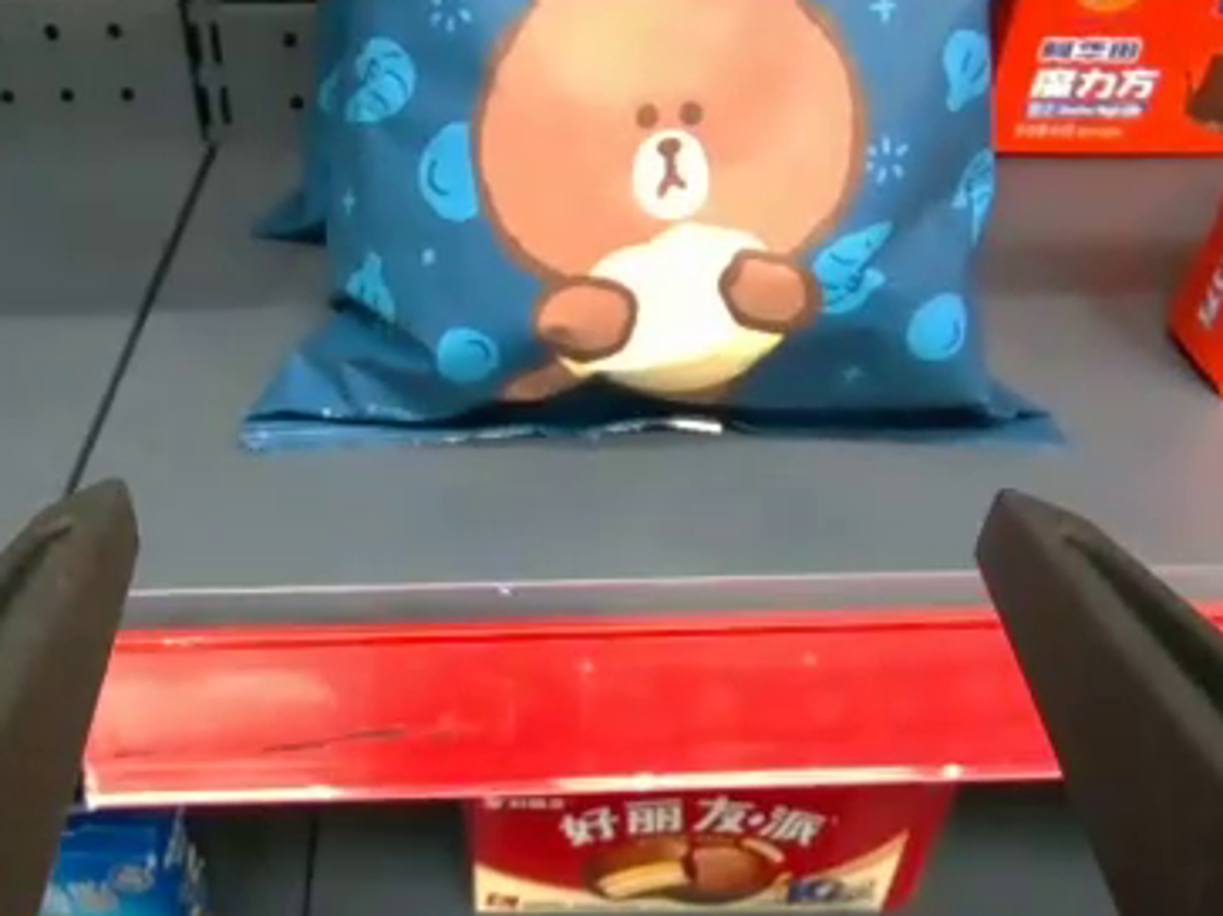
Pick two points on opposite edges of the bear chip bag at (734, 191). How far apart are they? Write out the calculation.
Physical size ≈ 15.6 cm
Endpoints: (335, 198), (991, 188)
Apparent size = √((991 - 335)² + (198 - 188)²) = 656 px
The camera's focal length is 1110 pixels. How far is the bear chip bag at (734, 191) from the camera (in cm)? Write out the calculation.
Depth = focal length · physical size / apparent size = 1110 · 15.6 / 656 = 26.4 cm
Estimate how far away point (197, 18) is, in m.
0.459
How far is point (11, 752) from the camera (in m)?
0.088
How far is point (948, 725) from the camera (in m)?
0.252
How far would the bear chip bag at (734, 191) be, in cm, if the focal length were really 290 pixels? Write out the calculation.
Depth = focal length · physical size / apparent size = 290 · 15.6 / 656 = 6.9 cm
